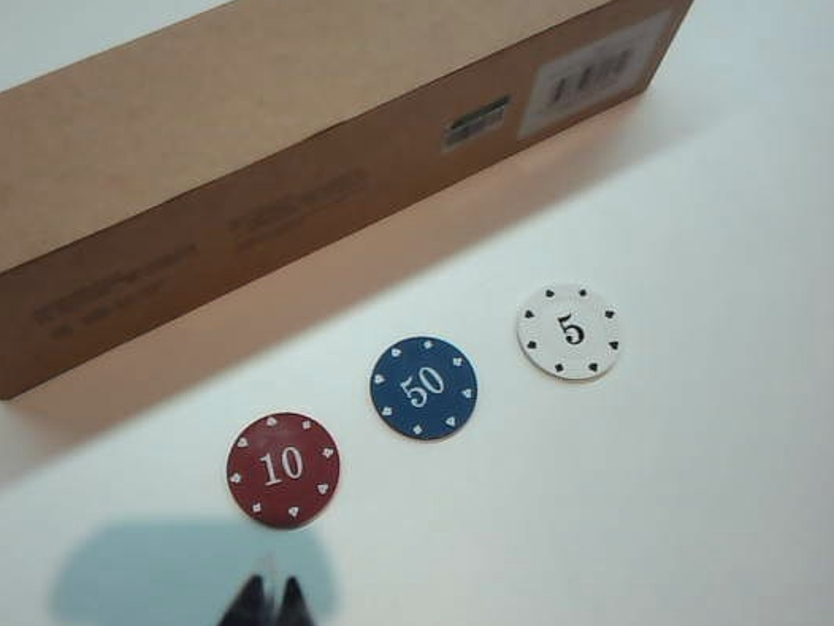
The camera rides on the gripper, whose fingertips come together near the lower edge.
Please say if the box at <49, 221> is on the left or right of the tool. left
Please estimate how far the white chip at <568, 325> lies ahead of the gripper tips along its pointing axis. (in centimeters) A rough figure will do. 17
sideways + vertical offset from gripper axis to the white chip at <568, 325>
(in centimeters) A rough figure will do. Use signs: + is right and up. 9, -5
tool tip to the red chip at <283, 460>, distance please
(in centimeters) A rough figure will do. 15
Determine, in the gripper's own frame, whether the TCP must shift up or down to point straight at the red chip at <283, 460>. down
